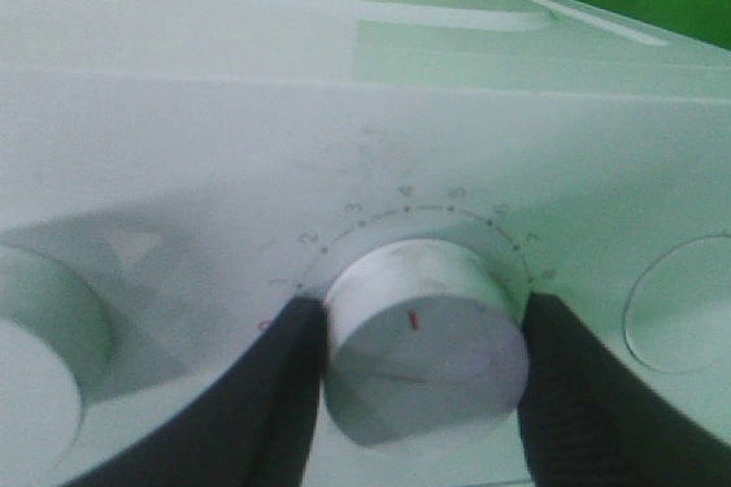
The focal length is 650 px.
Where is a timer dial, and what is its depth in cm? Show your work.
Location: (430, 369)
Edge pixels: (395, 243), (438, 429)
Apparent size = √((438 - 395)² + (429 - 243)²) = 191 px
Physical size ≈ 3.2 cm
Distance from the camera = focal length × physical size / apparent size = 650 × 3.2 / 191 = 10.9 cm
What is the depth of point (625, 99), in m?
0.116
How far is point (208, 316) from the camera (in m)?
0.114
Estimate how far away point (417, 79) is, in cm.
10.8
